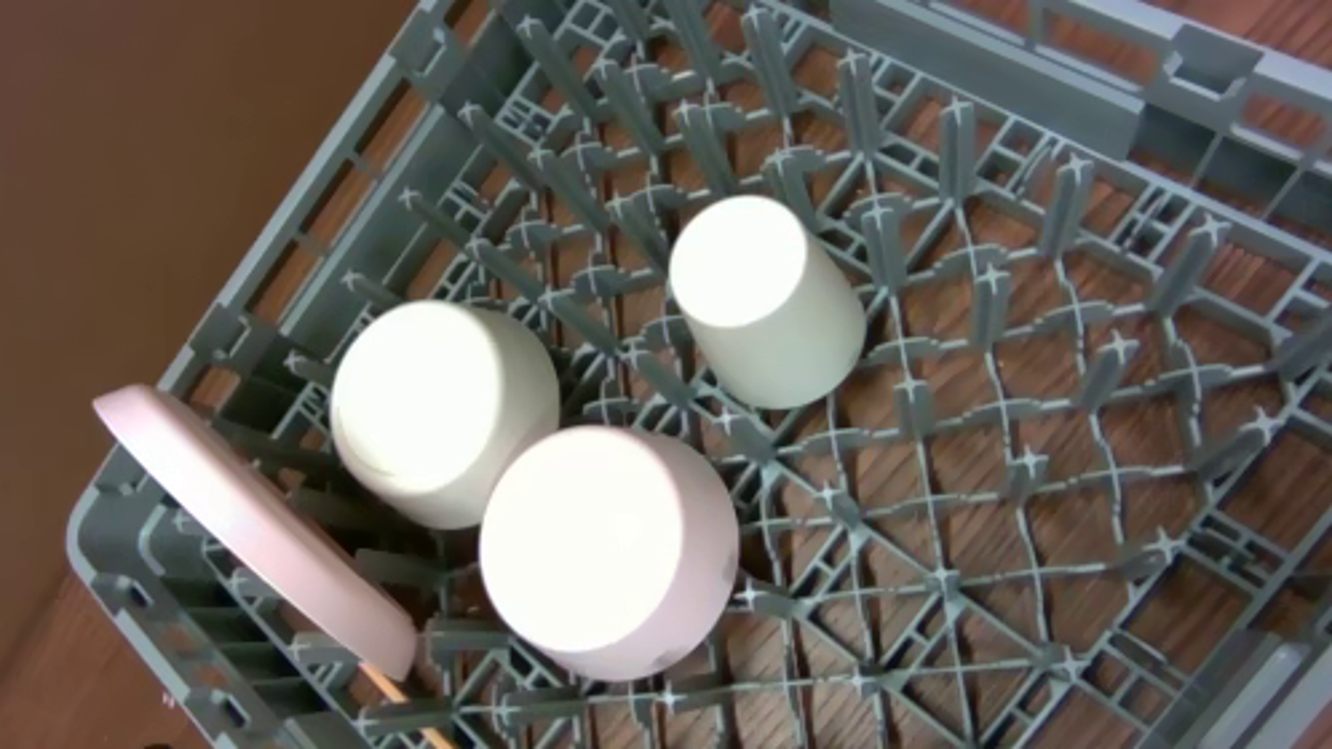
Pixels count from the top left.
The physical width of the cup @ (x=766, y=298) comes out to 6.4 centimeters.
